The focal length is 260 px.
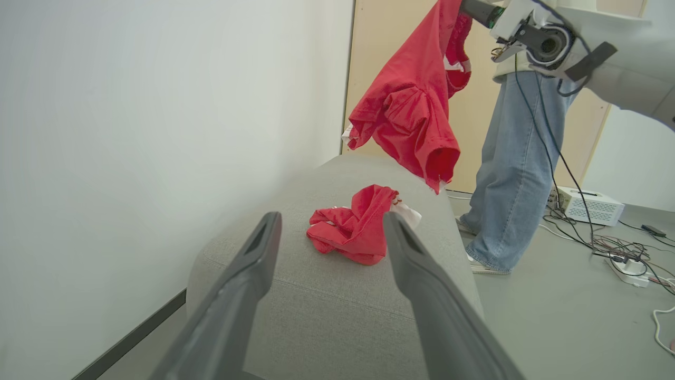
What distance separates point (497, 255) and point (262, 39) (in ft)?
4.13

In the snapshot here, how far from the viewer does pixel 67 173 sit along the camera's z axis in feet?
1.61

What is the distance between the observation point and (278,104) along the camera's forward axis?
114.4cm

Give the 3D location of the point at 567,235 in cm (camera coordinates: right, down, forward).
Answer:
(141.4, 20.9, 151.1)

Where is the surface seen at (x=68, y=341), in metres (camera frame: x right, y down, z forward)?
(-0.605, 0.317, 0.536)

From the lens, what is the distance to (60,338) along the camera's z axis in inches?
20.46

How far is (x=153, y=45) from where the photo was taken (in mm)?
594

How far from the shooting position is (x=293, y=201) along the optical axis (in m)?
0.71

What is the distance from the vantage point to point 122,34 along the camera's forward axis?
1.731ft

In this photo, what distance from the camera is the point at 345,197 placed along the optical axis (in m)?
0.75

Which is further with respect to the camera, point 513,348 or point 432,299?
point 513,348

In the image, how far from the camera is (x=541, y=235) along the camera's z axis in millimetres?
1496

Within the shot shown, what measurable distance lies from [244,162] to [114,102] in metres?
0.48

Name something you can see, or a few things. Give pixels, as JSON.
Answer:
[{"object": "red shirt", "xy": [412, 116]}]

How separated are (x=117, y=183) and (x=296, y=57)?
3.094 ft

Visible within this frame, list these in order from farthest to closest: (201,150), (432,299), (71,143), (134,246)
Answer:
(201,150) → (134,246) → (71,143) → (432,299)

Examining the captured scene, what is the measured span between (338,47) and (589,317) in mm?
1861

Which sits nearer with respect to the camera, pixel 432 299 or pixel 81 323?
pixel 432 299
